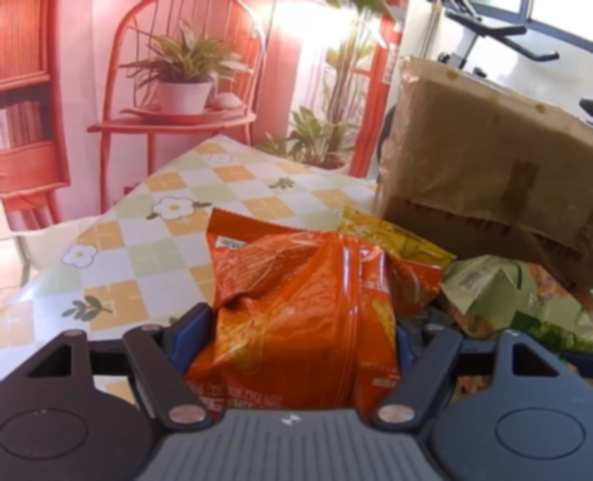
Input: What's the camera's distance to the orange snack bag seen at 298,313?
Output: 11.4 cm
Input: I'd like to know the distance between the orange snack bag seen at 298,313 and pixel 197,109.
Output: 85.1 cm
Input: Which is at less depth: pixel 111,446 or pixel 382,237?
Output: pixel 111,446
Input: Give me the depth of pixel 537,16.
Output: 106.9 cm
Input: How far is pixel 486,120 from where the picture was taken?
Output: 27.0 cm
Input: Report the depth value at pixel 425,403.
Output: 6.3 cm
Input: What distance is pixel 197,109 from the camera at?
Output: 84.2 cm
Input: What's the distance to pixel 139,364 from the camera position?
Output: 7.4 cm
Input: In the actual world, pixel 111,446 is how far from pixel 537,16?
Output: 183.1 cm
